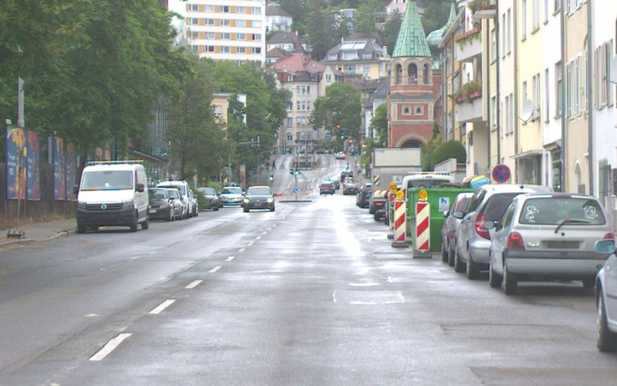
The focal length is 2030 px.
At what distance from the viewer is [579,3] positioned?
64.2 m

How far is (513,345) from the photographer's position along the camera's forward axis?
18.8 meters

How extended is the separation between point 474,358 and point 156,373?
2.98m

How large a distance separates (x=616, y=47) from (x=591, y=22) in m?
5.52

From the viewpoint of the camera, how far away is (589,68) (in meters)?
61.7

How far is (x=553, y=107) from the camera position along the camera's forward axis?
71563 millimetres

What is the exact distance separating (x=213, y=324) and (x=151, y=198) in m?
47.7

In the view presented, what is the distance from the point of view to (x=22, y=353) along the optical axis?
1800cm

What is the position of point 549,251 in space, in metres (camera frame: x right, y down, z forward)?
(3.33, 0.81, 28.10)

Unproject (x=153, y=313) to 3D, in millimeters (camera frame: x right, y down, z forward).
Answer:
(-1741, 1337, 22804)

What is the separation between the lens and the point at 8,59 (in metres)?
53.4

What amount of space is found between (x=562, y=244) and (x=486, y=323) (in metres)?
6.58

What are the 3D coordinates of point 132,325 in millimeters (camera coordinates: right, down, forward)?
(-1808, 1344, 20884)

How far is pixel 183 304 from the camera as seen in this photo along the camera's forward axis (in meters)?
24.1

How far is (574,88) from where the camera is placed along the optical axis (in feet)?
216

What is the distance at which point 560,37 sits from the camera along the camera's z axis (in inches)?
2733
